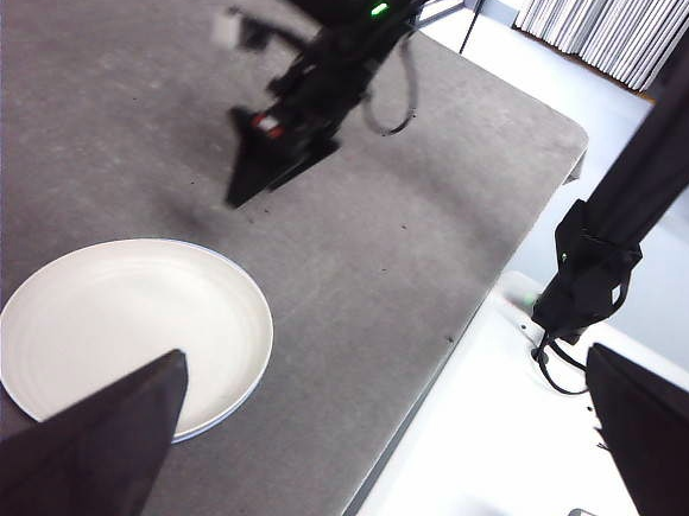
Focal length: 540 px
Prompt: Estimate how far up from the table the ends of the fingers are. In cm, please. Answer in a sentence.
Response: The tool tip's height over the table is 33.1 cm.

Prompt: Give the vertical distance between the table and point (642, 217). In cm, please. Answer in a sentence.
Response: Measured up from the table, point (642, 217) is at 17.8 cm.

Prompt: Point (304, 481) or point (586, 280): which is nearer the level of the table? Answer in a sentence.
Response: Of point (304, 481) and point (586, 280), point (304, 481) is lower.

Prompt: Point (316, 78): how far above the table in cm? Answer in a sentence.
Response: Measured up from the table, point (316, 78) is at 21.5 cm.

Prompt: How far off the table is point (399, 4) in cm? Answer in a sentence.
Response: Measured up from the table, point (399, 4) is at 28.3 cm.

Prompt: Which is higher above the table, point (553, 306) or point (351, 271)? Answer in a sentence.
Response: Of point (553, 306) and point (351, 271), point (553, 306) is higher.

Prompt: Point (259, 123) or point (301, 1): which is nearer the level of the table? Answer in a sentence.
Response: Of point (259, 123) and point (301, 1), point (259, 123) is lower.

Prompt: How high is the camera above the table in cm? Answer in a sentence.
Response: The lens's height over the table is 43.4 cm.

